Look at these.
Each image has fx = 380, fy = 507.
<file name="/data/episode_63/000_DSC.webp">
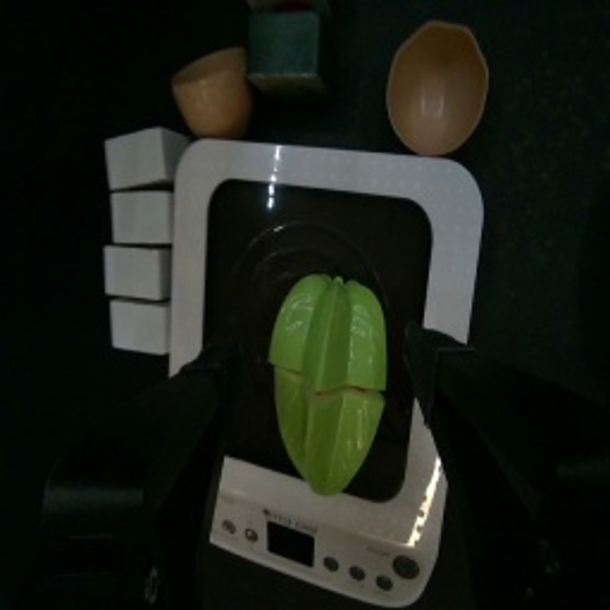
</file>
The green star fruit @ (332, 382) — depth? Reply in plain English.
Measured from the camera, the green star fruit @ (332, 382) is 142 mm away.
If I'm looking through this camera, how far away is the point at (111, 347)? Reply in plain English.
The z-distance from the camera to the point at (111, 347) is 262 mm.
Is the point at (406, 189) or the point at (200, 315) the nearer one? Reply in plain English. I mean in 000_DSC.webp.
In the comparison between the point at (406, 189) and the point at (200, 315), the closer to the camera is the point at (406, 189).
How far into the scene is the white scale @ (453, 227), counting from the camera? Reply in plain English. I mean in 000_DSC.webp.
The depth at the white scale @ (453, 227) is 169 mm.
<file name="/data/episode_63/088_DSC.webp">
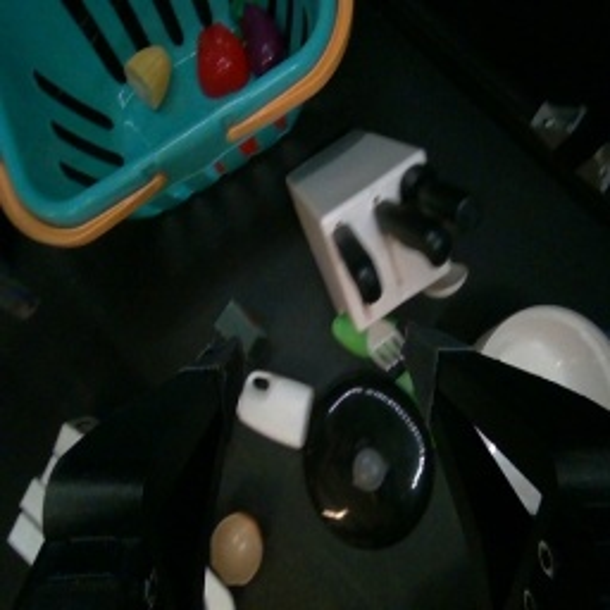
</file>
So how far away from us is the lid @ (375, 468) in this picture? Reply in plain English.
The camera sees the lid @ (375, 468) at a depth of 297 mm.
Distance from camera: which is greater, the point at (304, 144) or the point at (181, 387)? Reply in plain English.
Between the point at (181, 387) and the point at (304, 144), the one that lies farther from the camera is the point at (304, 144).
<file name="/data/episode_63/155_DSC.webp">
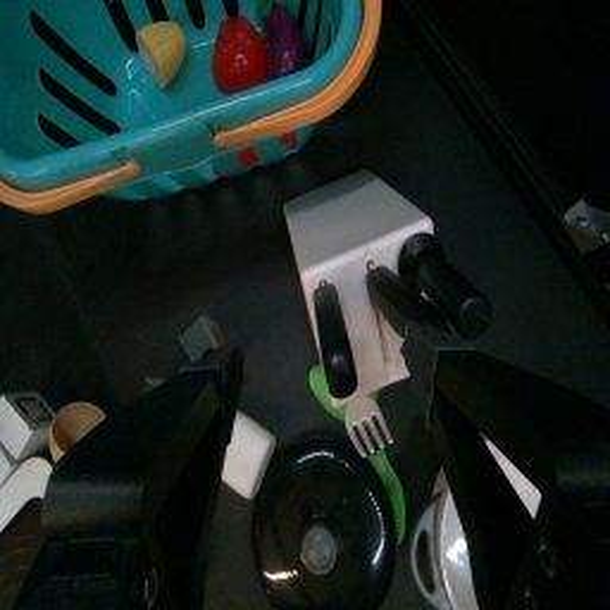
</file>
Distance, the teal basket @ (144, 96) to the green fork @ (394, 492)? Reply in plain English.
The actual distance between the teal basket @ (144, 96) and the green fork @ (394, 492) is close to 345 mm.
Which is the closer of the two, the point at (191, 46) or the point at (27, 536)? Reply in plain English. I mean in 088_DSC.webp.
Looking at the point at (191, 46) and the point at (27, 536), what sits nearer the lens is the point at (27, 536).
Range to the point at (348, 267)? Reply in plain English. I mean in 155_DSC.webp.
The camera is separated from the point at (348, 267) by 207 mm.
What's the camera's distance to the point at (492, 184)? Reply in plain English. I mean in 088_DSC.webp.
Along the camera's viewing axis, the point at (492, 184) is 346 mm out.
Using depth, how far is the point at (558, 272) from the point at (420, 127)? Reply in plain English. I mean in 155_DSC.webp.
The distance of the point at (558, 272) from the point at (420, 127) is about 147 mm.
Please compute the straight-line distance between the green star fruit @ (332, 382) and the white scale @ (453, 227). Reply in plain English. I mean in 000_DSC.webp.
Measured point to point, the green star fruit @ (332, 382) and the white scale @ (453, 227) are 79 mm apart.
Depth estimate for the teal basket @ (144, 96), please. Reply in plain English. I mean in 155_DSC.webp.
The range from the camera to the teal basket @ (144, 96) is 353 mm.
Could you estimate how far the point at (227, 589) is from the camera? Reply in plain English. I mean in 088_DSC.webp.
Relative to the camera, the point at (227, 589) sits at a depth of 307 mm.
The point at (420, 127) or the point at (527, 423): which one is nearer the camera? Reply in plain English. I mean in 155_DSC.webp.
Of the two, the point at (420, 127) and the point at (527, 423), the one nearest the camera is the point at (527, 423).
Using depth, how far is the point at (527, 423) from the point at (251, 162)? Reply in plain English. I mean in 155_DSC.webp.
The point at (527, 423) and the point at (251, 162) are 260 mm apart.
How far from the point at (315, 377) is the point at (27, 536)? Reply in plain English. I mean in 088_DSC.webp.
The real-world distance between the point at (27, 536) and the point at (315, 377) is approximately 268 mm.
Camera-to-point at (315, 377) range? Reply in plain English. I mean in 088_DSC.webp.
The estimated depth of the point at (315, 377) from the camera is 341 mm.
